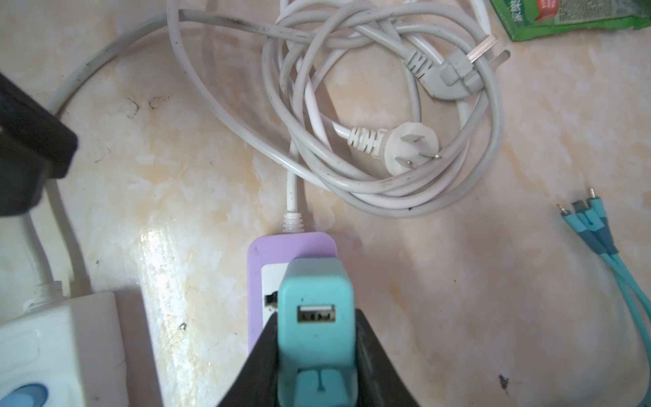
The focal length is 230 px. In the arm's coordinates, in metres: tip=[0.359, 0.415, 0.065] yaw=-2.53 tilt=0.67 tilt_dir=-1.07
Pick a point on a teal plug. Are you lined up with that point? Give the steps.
Teal plug: pixel (315, 292)
Where the gripper would land if it went straight down: (313, 323)
Offset right in the picture ≈ -0.001 m
Offset up in the picture ≈ 0.016 m
Picture right, in the arm's axes = (cos(yaw), sin(yaw)) = (cos(-2.53), sin(-2.53)) = (-0.819, -0.574)
Picture up, in the arm's axes = (-sin(yaw), cos(yaw)) = (0.574, -0.819)
Move = offset right · picture right + offset up · picture up = -0.001 · (-0.819, -0.574) + 0.016 · (0.574, -0.819) = (0.010, -0.013) m
Target = tip + move = (0.359, 0.415) + (0.010, -0.013) = (0.369, 0.402) m
Length of the move = √(0.010² + (-0.013)²) = 0.016 m
Lined up (within 0.02 m)? 0.016 < 0.02, so yes
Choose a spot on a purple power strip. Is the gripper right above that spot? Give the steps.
Purple power strip: pixel (292, 247)
Where the gripper would land if it went straight down: (313, 323)
Offset right in the picture ≈ -0.009 m
Offset up in the picture ≈ 0.029 m
Picture right, in the arm's axes = (cos(yaw), sin(yaw)) = (cos(-2.53), sin(-2.53)) = (-0.819, -0.574)
Picture up, in the arm's axes = (-sin(yaw), cos(yaw)) = (0.574, -0.819)
Move = offset right · picture right + offset up · picture up = -0.009 · (-0.819, -0.574) + 0.029 · (0.574, -0.819) = (0.024, -0.019) m
Target = tip + move = (0.359, 0.415) + (0.024, -0.019) = (0.383, 0.396) m
Length of the move = √(0.024² + (-0.019)²) = 0.031 m
Lined up (within 0.02 m)? 0.031 ≥ 0.02, so no
